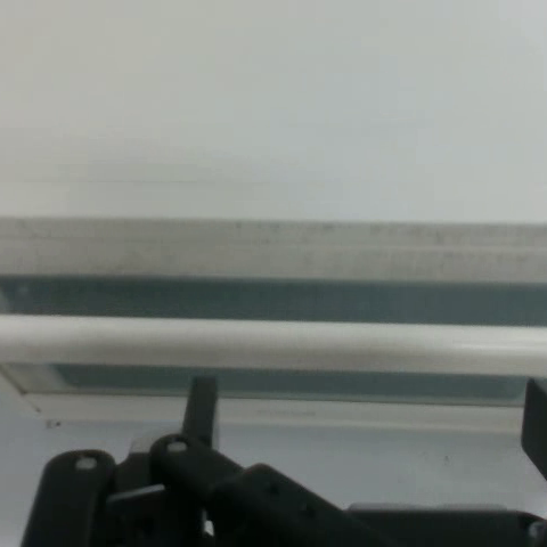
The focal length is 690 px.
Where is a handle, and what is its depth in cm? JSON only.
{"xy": [252, 343], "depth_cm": 30.1}
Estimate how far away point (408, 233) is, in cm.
31.5
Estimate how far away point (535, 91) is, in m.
0.338
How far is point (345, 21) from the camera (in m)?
0.364
